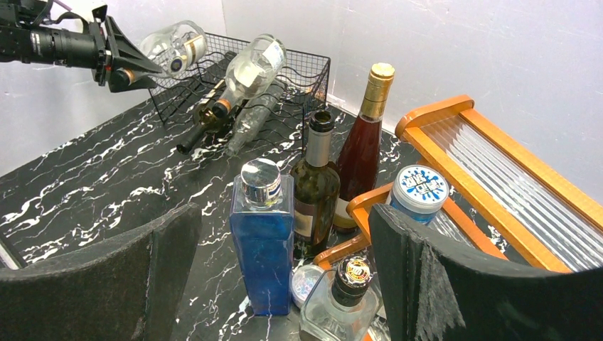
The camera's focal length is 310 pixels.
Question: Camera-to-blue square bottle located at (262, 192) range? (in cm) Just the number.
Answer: 25.9

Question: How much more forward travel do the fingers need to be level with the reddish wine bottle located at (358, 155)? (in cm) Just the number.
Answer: 22.1

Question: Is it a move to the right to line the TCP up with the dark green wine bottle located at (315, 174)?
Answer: Yes.

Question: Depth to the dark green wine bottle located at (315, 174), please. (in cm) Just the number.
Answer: 39.7

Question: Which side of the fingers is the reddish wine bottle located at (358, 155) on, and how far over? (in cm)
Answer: right 9.2

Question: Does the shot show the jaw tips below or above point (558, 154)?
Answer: Below.

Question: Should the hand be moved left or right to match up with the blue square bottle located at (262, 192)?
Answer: left

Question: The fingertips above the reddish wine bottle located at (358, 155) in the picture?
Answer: No.

